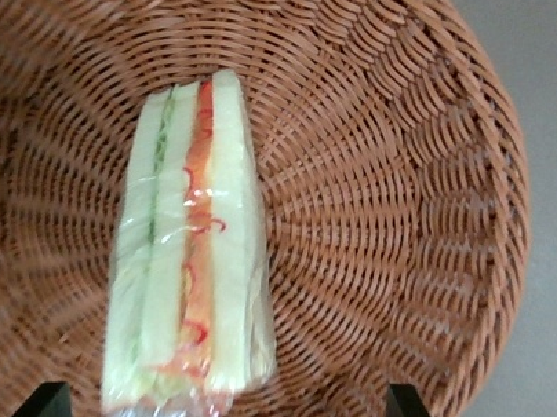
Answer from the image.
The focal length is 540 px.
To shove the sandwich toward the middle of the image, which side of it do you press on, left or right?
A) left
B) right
A) left

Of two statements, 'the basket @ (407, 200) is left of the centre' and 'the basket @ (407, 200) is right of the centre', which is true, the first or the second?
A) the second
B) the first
A) the second

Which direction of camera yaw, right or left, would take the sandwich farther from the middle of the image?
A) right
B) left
A) right

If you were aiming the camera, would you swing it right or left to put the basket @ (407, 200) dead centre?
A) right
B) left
A) right

